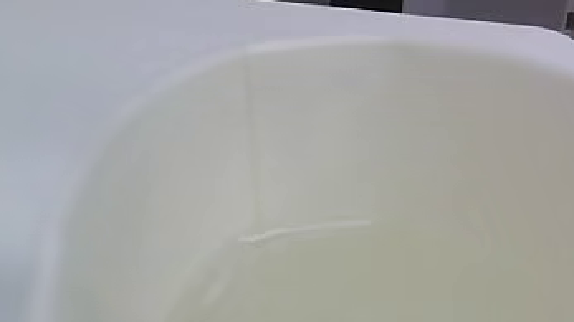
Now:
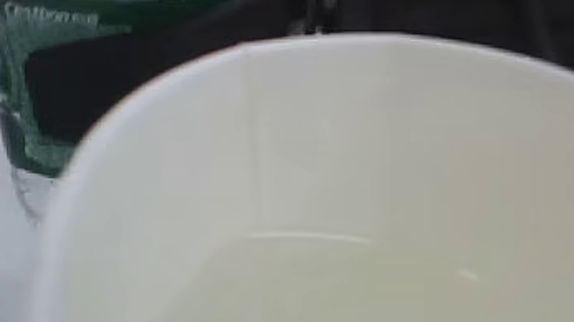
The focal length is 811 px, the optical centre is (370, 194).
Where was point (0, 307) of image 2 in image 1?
out of view
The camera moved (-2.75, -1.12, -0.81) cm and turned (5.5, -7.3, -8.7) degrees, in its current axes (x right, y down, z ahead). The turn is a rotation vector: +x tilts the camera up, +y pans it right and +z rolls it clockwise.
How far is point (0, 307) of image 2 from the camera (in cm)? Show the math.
Match in image 1: out of view, so can't triangulate
Depth by eye ≈ 30.3 cm
